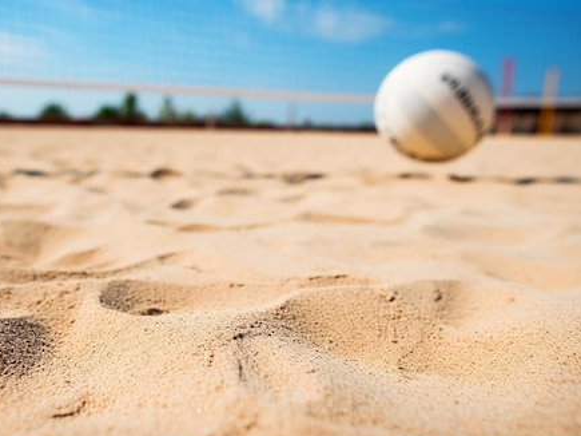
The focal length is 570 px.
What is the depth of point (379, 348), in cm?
46.1
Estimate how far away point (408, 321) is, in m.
0.49
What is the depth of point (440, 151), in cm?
100.5
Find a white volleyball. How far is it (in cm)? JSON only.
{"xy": [434, 106], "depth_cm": 97.1}
